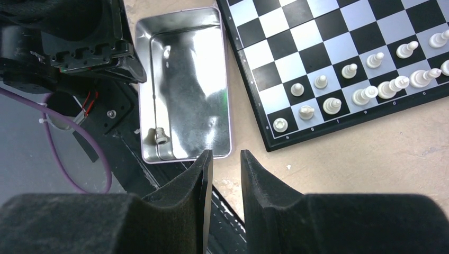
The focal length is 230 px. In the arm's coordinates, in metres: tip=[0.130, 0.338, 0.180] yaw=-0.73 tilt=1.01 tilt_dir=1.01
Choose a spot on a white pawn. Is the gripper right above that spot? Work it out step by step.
White pawn: at (404, 51)
Where the gripper would land: (258, 152)
Gap right in the image ≈ 0.166 m
Gap up in the image ≈ 0.113 m
Image right, in the arm's axes = (cos(yaw), sin(yaw)) = (cos(-0.73), sin(-0.73)) = (0.745, -0.667)
Image up, in the arm's axes = (-sin(yaw), cos(yaw)) = (0.667, 0.745)
Move = gap right × image right + gap up × image up = 0.166 × (0.745, -0.667) + 0.113 × (0.667, 0.745) = (0.199, -0.027) m
Target = tip + move = (0.130, 0.338) + (0.199, -0.027) = (0.329, 0.311) m
Distance to move = √(0.199² + (-0.027)²) = 0.201 m
Lined up (within 0.02 m)? 0.201 ≥ 0.02, so no
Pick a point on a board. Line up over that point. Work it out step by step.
Board: at (298, 38)
Where the gripper would land: (258, 152)
Gap right in the image ≈ 0.053 m
Gap up in the image ≈ 0.144 m
Image right, in the arm's axes = (cos(yaw), sin(yaw)) = (cos(-0.73), sin(-0.73)) = (0.745, -0.667)
Image up, in the arm's axes = (-sin(yaw), cos(yaw)) = (0.667, 0.745)
Move = gap right × image right + gap up × image up = 0.053 × (0.745, -0.667) + 0.144 × (0.667, 0.745) = (0.136, 0.072) m
Target = tip + move = (0.130, 0.338) + (0.136, 0.072) = (0.266, 0.410) m
Distance to move = √(0.136² + 0.072²) = 0.154 m
Lined up before moving (within 0.02 m)? 0.154 ≥ 0.02, so no
